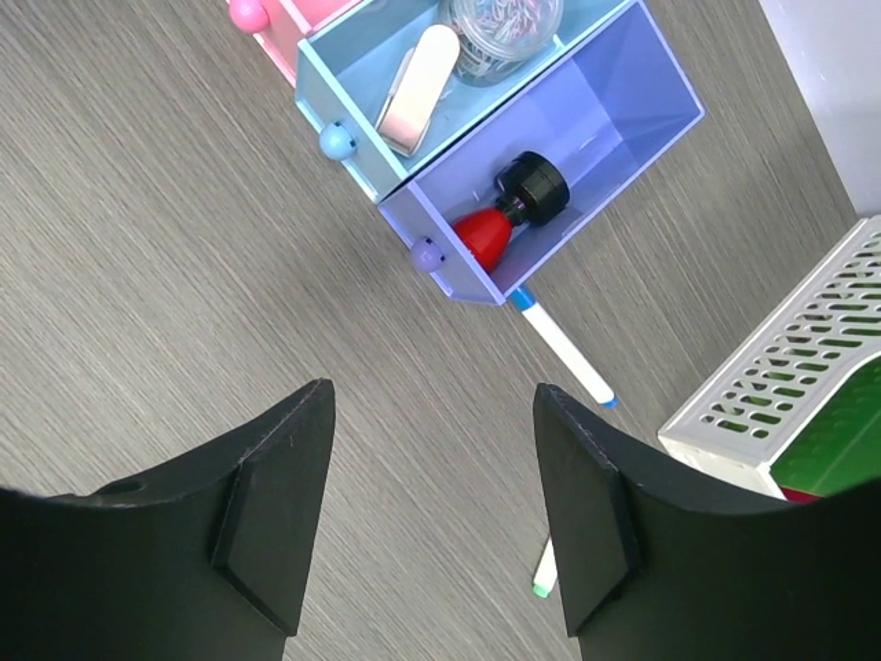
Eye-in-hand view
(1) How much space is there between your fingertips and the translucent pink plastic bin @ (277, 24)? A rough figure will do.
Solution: 21 centimetres
